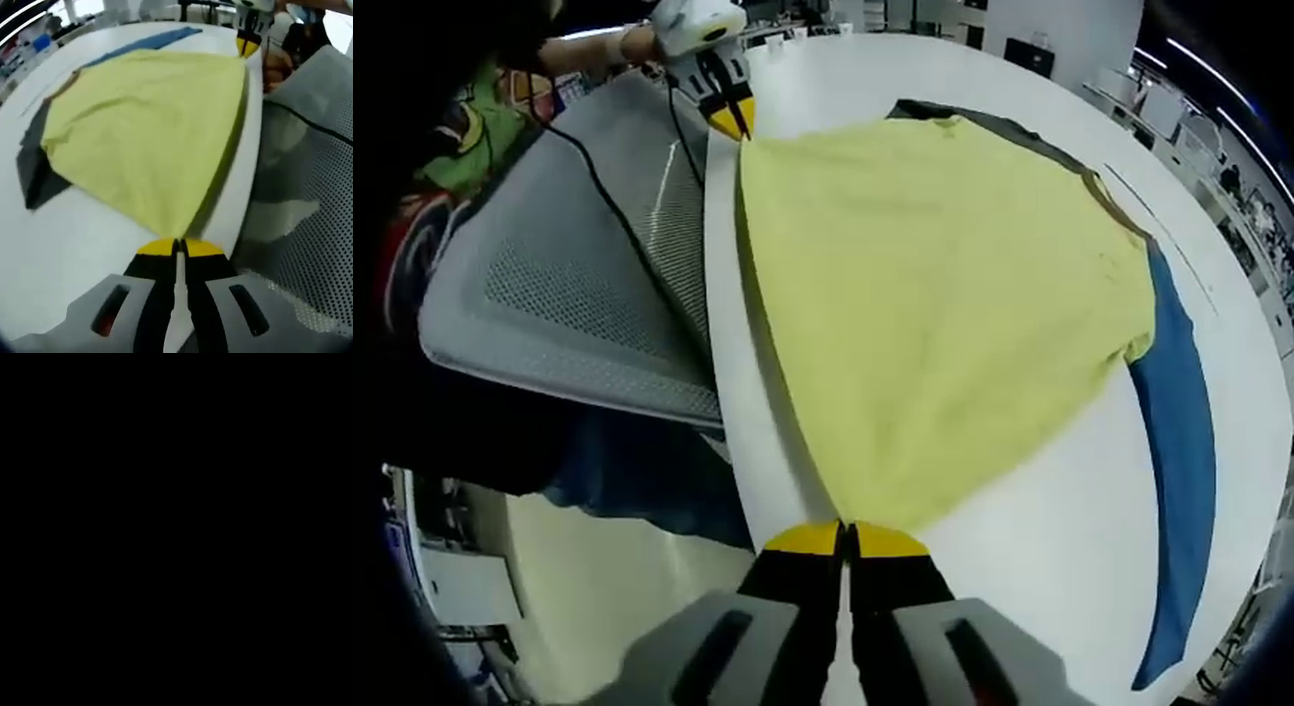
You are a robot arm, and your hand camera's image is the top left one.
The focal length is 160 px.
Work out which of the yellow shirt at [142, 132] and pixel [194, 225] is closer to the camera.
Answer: I'd say pixel [194, 225].
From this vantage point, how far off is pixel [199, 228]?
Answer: Approximately 14.7 centimetres.
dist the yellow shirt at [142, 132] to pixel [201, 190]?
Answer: approx 10.3 centimetres
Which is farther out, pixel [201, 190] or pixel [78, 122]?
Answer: It would be pixel [78, 122].
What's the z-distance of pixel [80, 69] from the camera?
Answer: Roughly 28.5 centimetres from the viewpoint.
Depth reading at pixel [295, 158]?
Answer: It's roughly 13.4 centimetres from the lens.
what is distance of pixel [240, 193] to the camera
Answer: The depth is 15.7 centimetres.
